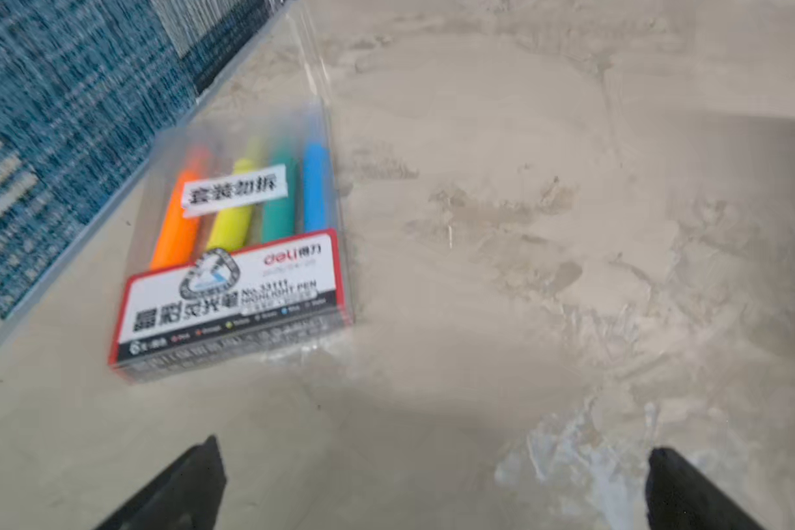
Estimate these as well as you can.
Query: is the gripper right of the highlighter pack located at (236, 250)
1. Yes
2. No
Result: 1
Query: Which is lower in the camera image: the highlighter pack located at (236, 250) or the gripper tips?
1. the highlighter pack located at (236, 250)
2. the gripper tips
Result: 2
